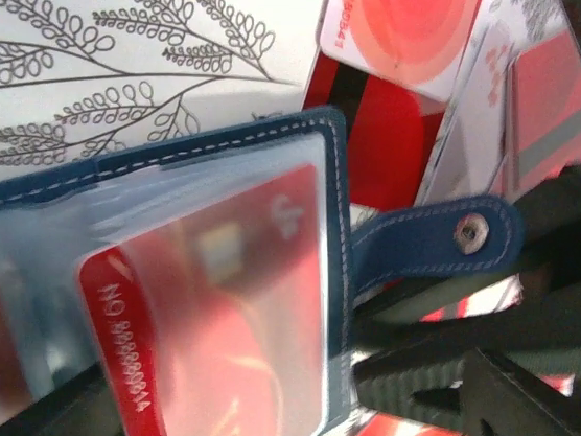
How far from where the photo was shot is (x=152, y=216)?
0.080m

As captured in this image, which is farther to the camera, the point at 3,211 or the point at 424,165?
the point at 424,165

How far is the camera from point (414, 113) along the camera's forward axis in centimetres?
13.1

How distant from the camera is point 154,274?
0.262ft

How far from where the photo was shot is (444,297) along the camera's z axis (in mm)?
130

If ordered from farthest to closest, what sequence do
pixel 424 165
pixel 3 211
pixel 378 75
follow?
pixel 424 165 → pixel 378 75 → pixel 3 211

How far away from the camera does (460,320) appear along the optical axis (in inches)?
4.97

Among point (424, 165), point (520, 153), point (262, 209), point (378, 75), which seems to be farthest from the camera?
point (520, 153)

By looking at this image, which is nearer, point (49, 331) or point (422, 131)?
point (49, 331)

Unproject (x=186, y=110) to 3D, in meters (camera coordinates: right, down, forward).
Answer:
(-0.021, -0.022, 0.092)

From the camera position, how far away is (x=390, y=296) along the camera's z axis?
5.26 inches

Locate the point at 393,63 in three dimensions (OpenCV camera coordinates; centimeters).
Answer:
(2.8, -4.2, 12.0)

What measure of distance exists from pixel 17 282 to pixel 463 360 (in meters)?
0.094

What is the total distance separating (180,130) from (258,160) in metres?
0.017

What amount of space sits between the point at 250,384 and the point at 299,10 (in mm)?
87

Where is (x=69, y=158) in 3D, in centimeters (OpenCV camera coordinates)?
(-4.0, -1.1, 8.2)

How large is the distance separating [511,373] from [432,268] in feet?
0.164

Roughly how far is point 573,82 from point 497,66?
0.184ft

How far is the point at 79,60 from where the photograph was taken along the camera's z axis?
78 millimetres

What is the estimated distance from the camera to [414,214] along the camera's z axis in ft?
0.424

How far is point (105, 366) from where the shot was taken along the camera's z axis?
0.077 meters

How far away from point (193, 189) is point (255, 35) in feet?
0.120

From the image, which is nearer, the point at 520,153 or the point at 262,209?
the point at 262,209
